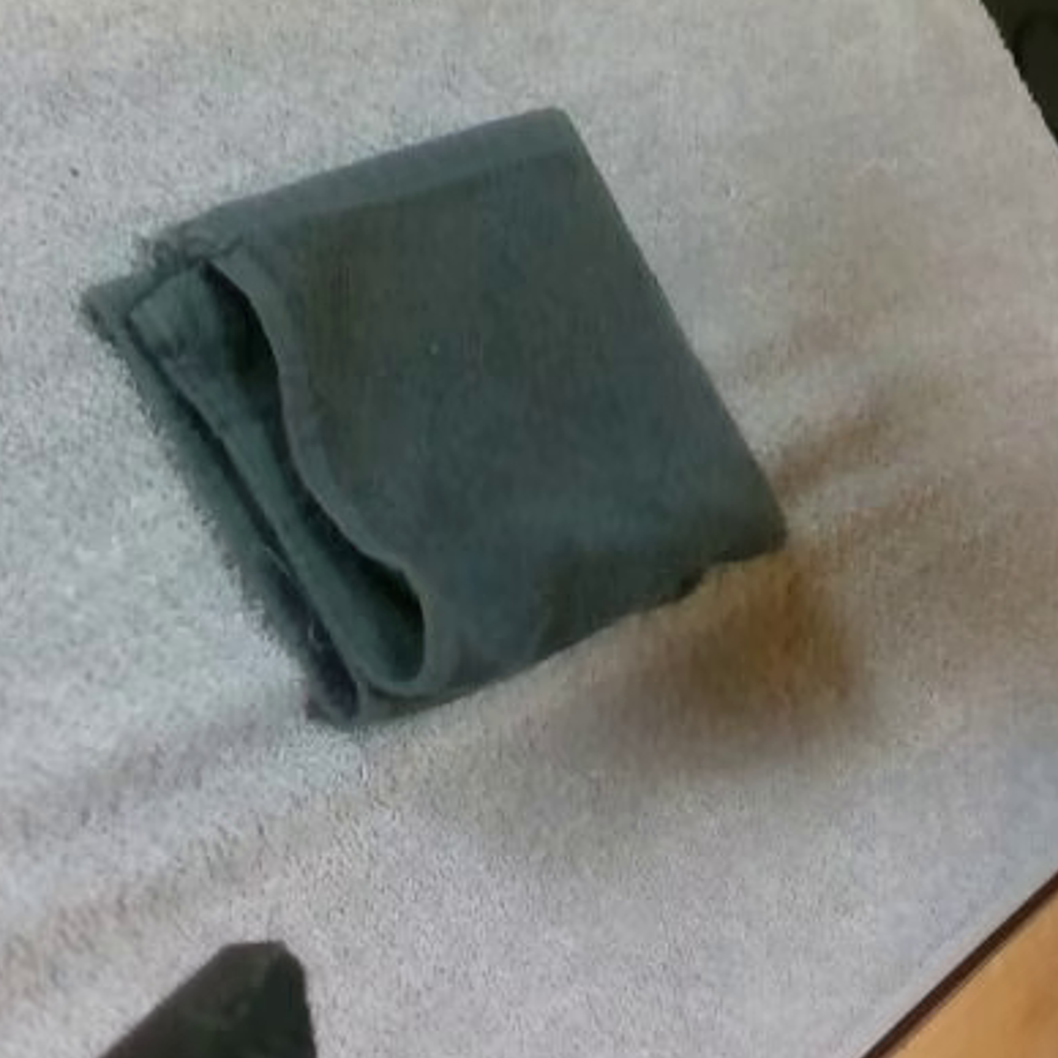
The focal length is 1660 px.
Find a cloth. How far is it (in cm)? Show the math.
Position in the image: (448, 424)
Edges: (310, 180), (563, 644)
Size in the image = √((563 - 310)² + (644 - 180)²) = 528 px
Real size ≈ 14.4 cm
Distance from the camera = focal length · real size / size in the image = 1660 · 14.4 / 528 = 45.3 cm
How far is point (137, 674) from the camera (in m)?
0.382
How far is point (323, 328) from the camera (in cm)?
43.4
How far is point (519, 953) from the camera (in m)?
0.421
